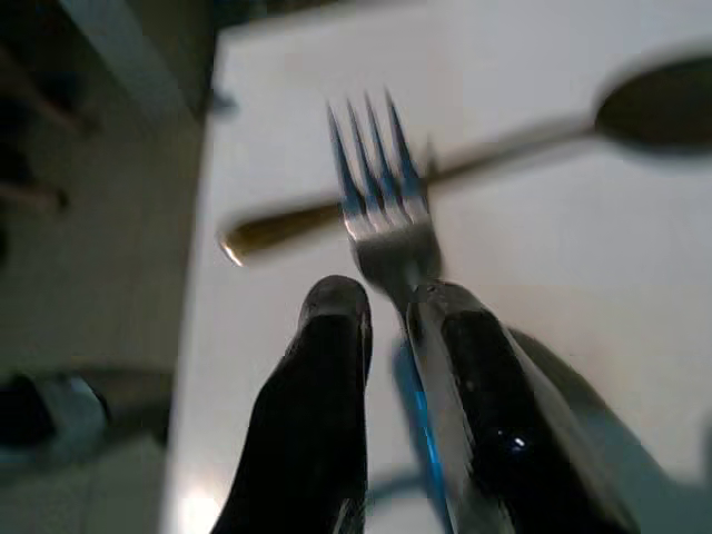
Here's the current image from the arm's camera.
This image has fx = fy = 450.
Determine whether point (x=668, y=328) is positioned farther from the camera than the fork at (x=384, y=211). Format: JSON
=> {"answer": false}
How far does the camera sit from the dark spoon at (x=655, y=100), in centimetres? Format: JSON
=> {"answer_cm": 13.3}
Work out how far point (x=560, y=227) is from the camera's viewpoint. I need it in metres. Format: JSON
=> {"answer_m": 0.128}
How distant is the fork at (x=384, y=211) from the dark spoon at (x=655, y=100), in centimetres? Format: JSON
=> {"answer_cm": 8.7}
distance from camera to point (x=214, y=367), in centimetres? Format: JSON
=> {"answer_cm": 13.1}
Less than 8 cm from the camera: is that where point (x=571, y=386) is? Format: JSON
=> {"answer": false}
